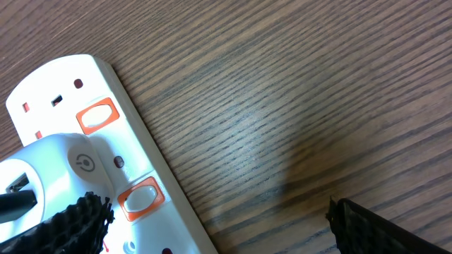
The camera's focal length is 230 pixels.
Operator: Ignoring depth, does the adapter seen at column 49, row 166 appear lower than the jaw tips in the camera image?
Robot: No
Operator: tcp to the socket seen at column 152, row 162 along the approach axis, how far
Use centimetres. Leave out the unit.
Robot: 3.7
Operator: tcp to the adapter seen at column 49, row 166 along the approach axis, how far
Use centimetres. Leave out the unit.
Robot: 0.7
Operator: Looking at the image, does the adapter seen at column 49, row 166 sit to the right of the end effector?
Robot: No
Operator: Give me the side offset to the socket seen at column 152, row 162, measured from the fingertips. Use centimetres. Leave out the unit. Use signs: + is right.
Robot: -4.0
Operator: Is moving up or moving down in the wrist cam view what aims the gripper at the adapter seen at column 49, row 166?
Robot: up
